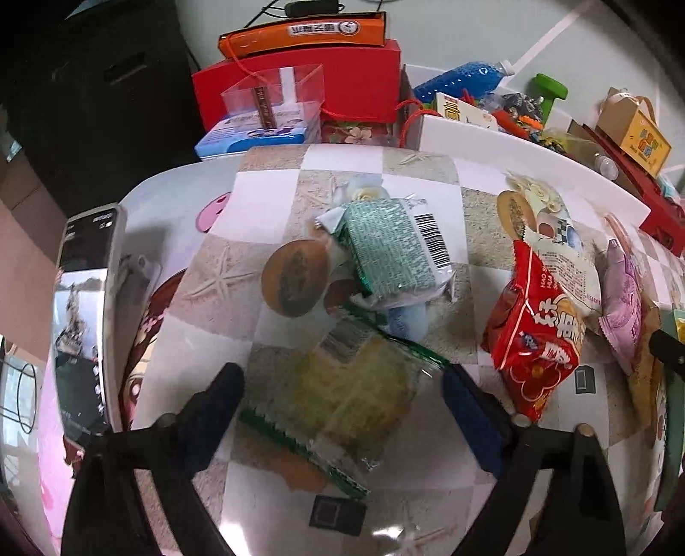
### Guess how far the red packet located at (x=535, y=342) is from the lens.
a. 17 centimetres
b. 8 centimetres
b. 8 centimetres

### For this photo, is the surface at (x=289, y=182) or the green barcode packet located at (x=394, y=252) closer to the camera?
a. the green barcode packet located at (x=394, y=252)
b. the surface at (x=289, y=182)
a. the green barcode packet located at (x=394, y=252)

### Checking: how far is the surface at (x=288, y=308) from my camera right now?
a. 14 centimetres
b. 27 centimetres
c. 8 centimetres
a. 14 centimetres

